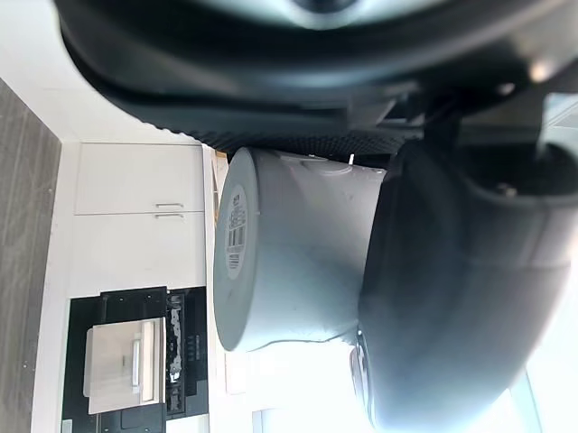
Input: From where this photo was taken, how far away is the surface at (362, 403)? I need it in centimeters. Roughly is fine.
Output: 7 centimeters
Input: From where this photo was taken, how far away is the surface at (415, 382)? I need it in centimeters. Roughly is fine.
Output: 6 centimeters
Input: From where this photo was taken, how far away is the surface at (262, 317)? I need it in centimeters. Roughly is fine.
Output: 7 centimeters
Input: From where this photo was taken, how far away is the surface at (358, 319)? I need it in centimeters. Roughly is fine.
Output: 7 centimeters
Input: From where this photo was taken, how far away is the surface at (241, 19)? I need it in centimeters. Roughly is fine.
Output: 4 centimeters
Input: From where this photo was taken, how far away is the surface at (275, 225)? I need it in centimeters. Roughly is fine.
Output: 7 centimeters
